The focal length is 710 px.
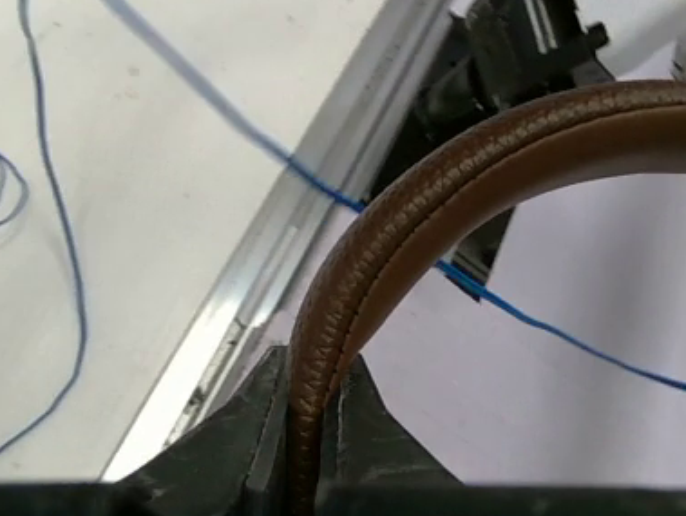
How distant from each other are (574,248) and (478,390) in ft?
0.526

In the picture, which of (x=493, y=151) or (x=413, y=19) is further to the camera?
(x=413, y=19)

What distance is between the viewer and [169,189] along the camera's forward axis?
1.352ft

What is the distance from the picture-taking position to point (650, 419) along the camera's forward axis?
1.792ft

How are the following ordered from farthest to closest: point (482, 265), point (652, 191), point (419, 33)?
point (652, 191), point (419, 33), point (482, 265)

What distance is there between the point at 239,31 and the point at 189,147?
9.6cm

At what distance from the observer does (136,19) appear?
1.432ft

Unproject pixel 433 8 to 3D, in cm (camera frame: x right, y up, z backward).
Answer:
(7.2, 19.7, -56.9)

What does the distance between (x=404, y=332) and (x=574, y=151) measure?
1.146ft

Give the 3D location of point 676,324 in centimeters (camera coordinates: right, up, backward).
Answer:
(28.0, -5.7, -59.4)

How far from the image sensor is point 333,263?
114mm

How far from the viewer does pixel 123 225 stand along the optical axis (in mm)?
393

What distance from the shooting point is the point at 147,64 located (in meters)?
0.430

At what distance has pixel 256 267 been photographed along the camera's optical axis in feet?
1.388

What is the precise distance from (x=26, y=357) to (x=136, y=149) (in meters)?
0.133

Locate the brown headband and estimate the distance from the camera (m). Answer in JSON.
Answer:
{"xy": [502, 178], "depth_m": 0.113}

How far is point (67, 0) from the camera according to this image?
1.371ft

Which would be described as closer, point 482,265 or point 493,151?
point 493,151
